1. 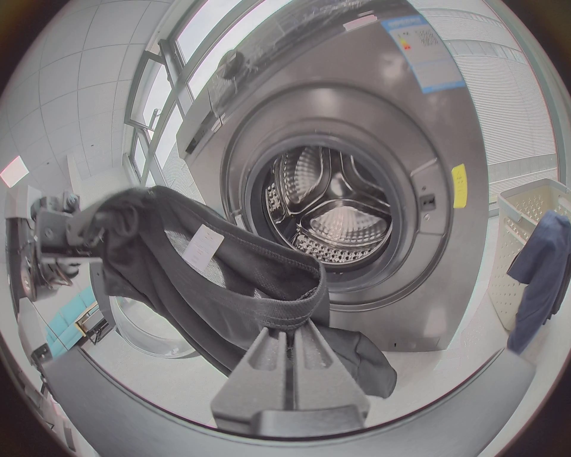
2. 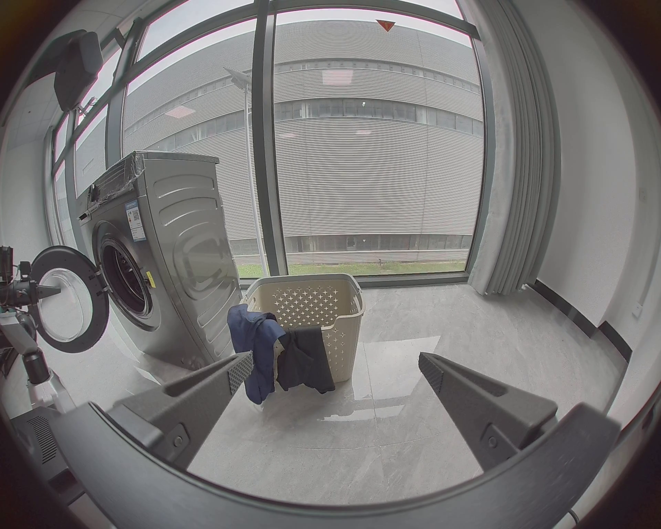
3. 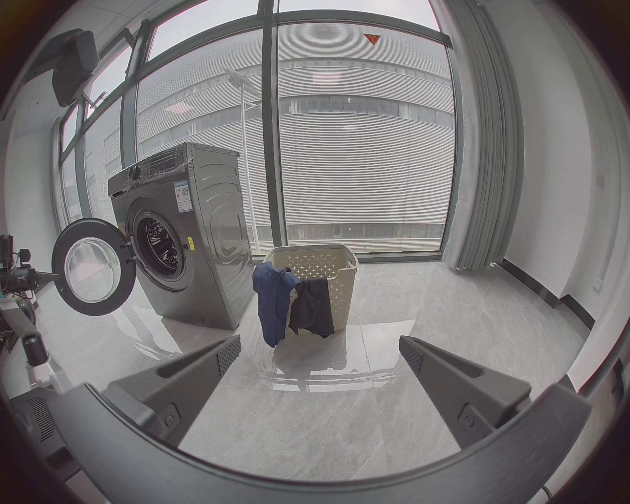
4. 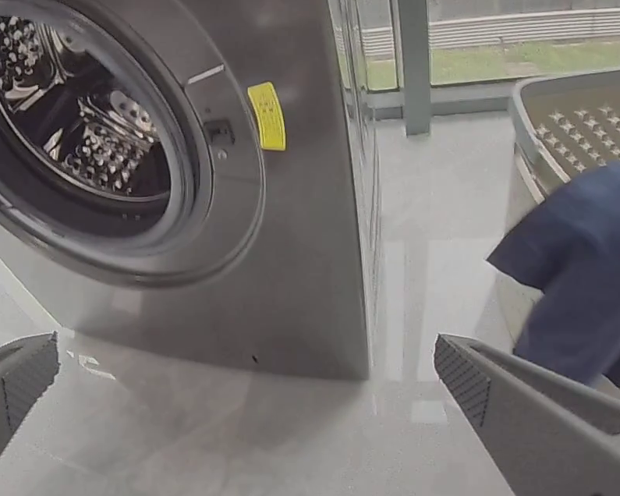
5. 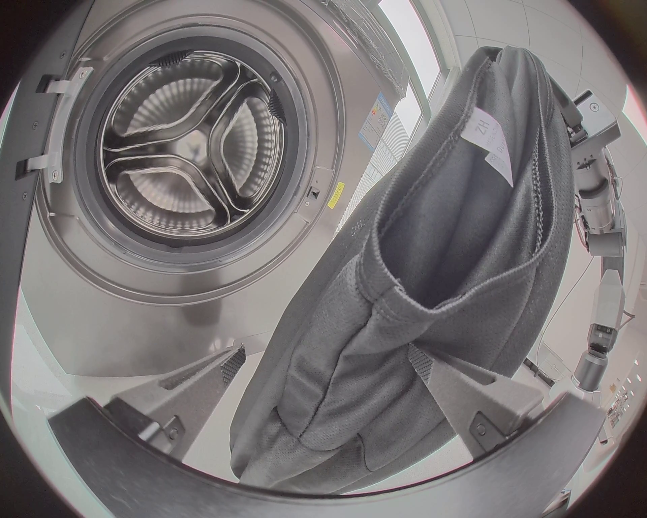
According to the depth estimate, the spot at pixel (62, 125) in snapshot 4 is 59.3 cm from the camera.
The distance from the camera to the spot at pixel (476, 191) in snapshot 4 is 84.7 cm.
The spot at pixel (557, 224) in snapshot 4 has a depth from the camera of 34.6 cm.
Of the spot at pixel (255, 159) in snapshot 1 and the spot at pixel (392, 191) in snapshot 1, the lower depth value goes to the spot at pixel (392, 191) in snapshot 1.
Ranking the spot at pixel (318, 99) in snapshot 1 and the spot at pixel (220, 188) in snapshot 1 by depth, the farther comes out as the spot at pixel (220, 188) in snapshot 1.
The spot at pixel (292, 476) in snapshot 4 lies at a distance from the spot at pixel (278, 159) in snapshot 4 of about 46.3 cm.
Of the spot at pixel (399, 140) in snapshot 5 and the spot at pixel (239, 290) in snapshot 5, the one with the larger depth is the spot at pixel (399, 140) in snapshot 5.
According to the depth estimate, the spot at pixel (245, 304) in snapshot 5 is 32.3 cm from the camera.
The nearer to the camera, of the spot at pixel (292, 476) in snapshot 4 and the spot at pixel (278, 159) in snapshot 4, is the spot at pixel (278, 159) in snapshot 4.
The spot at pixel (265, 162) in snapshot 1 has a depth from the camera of 26.2 cm.
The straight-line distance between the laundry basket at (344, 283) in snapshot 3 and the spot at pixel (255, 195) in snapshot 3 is 97.3 cm.
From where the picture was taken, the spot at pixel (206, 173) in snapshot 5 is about 38.2 cm away.
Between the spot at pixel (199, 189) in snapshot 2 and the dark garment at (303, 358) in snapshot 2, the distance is 66.6 cm.
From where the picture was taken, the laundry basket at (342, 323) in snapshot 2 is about 46.2 cm away.
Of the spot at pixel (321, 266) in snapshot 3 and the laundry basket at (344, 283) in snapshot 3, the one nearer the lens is the laundry basket at (344, 283) in snapshot 3.
